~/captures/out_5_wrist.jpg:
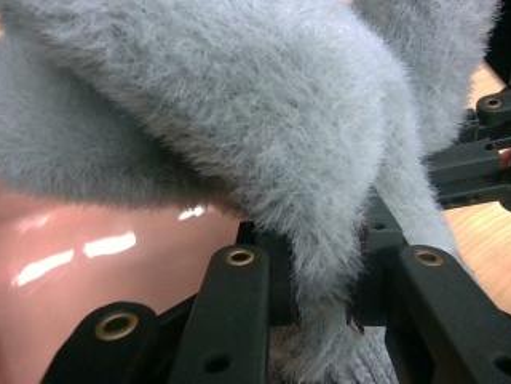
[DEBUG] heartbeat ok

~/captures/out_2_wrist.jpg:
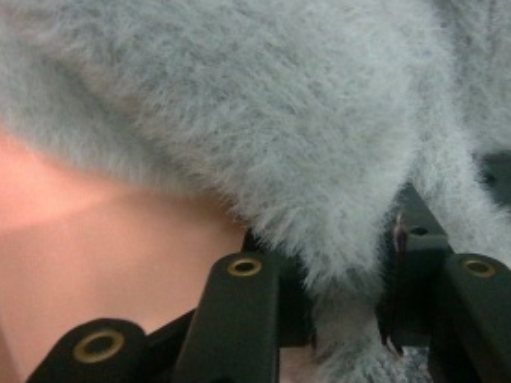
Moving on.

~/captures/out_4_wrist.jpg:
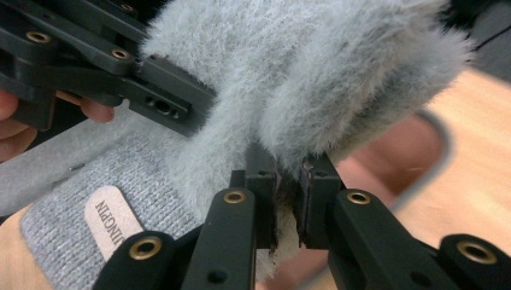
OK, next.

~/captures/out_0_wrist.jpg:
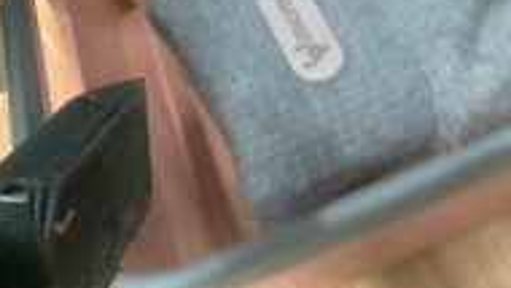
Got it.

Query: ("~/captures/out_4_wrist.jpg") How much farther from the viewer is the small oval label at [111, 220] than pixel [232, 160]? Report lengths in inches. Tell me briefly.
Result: Around 7.4 inches deeper.
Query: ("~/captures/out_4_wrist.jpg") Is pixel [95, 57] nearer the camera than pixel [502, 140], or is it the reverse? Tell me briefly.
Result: Pixel [95, 57], I think.
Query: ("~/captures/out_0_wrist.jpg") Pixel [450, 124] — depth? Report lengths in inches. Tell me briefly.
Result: Estimated at 6.7 inches.
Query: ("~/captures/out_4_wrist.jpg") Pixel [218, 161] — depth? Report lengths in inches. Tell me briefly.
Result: Maybe 3.9 inches.
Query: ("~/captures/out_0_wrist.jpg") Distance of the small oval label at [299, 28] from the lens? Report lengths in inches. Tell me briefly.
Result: 6.7 inches from the camera.
